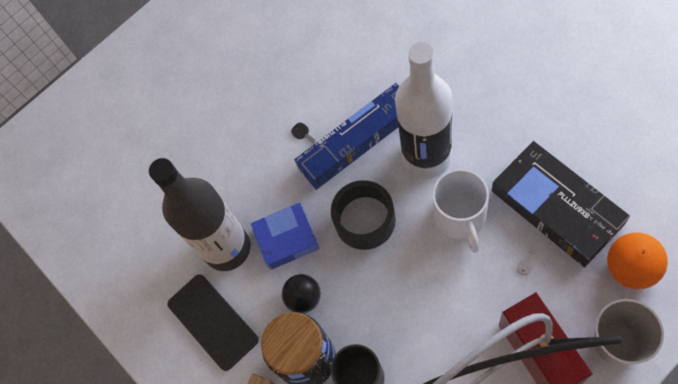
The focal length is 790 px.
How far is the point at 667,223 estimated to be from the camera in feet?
3.732

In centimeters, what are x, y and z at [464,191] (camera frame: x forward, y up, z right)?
(119.1, 0.1, 18.9)

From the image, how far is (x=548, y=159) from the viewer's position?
115.6 centimetres

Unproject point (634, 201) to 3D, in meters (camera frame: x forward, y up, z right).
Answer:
(1.156, -0.013, 0.433)

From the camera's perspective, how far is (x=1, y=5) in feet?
6.798

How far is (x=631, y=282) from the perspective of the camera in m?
1.065

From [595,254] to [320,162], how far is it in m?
0.420

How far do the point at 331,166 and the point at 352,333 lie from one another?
9.89 inches

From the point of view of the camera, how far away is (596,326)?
101.4cm

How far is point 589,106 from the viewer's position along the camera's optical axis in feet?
4.007

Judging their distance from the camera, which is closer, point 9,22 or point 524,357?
point 524,357

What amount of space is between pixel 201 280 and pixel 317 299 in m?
0.188

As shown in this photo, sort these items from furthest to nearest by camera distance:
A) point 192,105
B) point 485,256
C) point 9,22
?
point 9,22
point 192,105
point 485,256

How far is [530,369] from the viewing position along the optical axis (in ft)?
3.484

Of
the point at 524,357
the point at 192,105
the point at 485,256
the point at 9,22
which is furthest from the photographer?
the point at 9,22

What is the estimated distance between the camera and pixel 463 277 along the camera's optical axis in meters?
1.146

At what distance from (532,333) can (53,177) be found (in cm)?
79.6

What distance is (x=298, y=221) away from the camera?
46.56 inches

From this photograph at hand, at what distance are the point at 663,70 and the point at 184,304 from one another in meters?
0.819

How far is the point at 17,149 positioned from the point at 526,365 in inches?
35.00

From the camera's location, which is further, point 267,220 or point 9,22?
point 9,22

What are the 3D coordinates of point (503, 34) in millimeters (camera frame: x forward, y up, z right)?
(1288, 258, 268)

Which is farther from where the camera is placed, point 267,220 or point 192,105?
point 192,105
